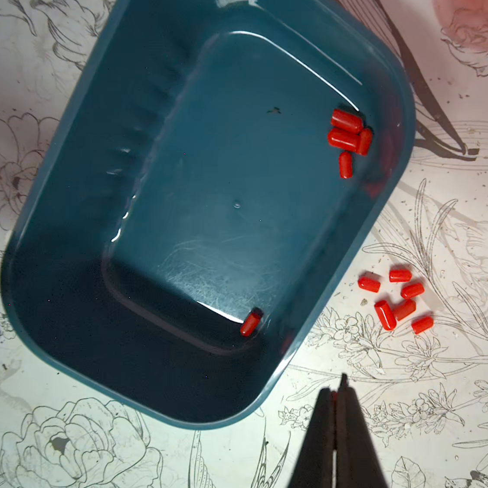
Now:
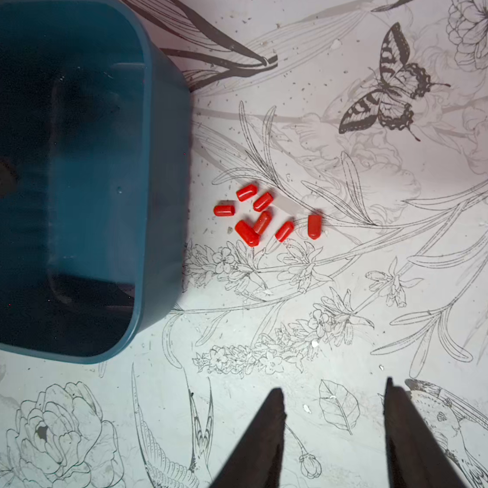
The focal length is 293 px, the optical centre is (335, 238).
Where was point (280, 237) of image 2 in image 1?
[417, 328]
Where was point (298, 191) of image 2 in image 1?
[446, 290]
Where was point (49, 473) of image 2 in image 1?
[58, 486]
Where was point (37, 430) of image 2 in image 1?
[52, 440]
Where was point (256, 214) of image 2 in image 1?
[398, 298]
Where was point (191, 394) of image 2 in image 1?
[265, 442]
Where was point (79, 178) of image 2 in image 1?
[198, 182]
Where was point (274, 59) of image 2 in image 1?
[475, 152]
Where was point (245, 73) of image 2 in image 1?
[440, 152]
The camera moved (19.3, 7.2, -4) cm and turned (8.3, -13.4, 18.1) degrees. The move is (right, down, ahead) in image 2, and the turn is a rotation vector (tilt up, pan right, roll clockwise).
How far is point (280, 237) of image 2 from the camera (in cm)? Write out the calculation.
Match in image 1: (417, 328)
Lens distortion: small, but non-square pixels can throw off triangulation
Estimated depth ≈ 25.1 cm
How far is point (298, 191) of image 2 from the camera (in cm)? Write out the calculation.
Match in image 1: (446, 290)
Lens distortion: small
With the camera's turn undone = (446, 290) rotated by (-8.3, 13.4, -18.1) degrees = (558, 289)
Parallax in x = 558 - 298 = 260 px
Pixels from centre = 558 - 335 = 223 px
Depth = (focal length * move right - pixels from centre * move ahead) / parallax = (293 * 19.3 - 223 * (-4)) / 260 = (5654.9 - (-892)) / 260 = 6546.9 / 260 = 25.2 cm
